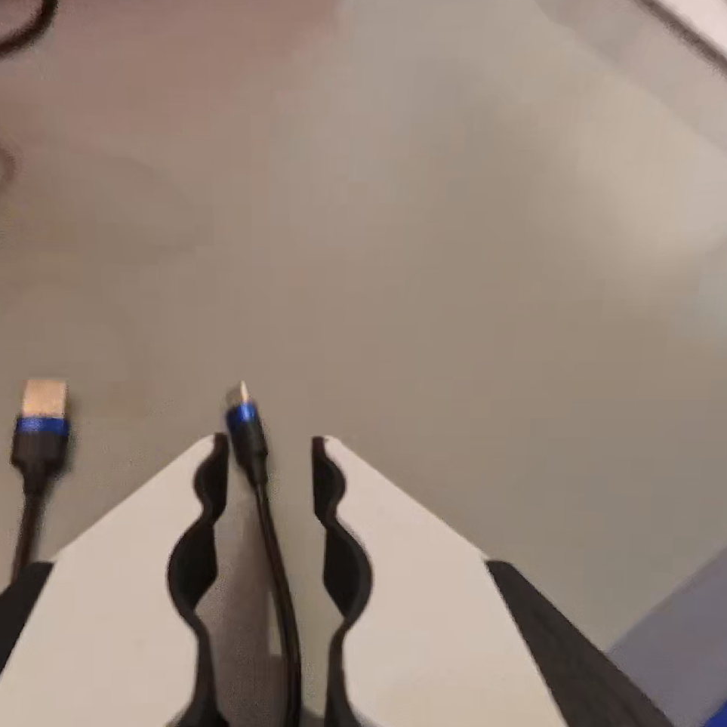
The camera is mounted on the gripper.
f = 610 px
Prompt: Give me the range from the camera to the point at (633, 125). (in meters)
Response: 0.339 meters.

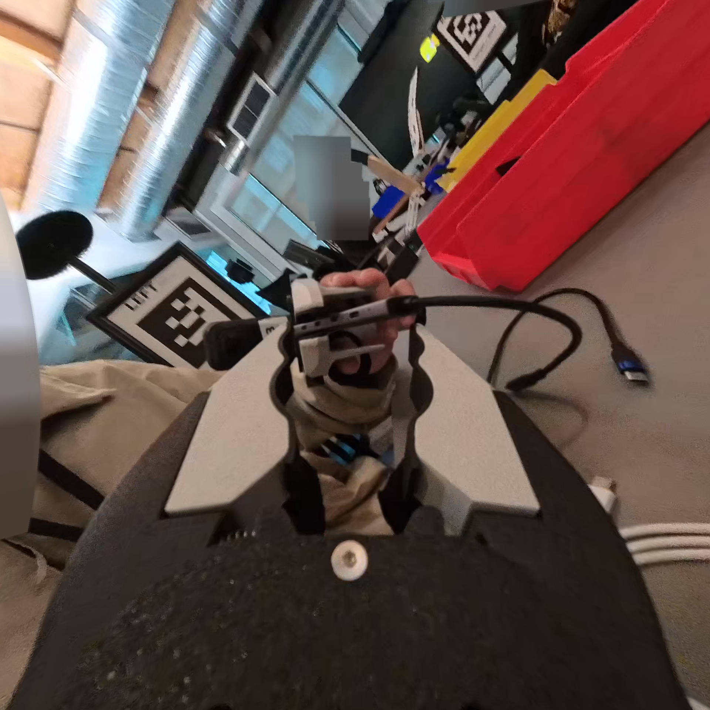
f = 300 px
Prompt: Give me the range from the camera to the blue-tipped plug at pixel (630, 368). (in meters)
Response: 0.167 meters.

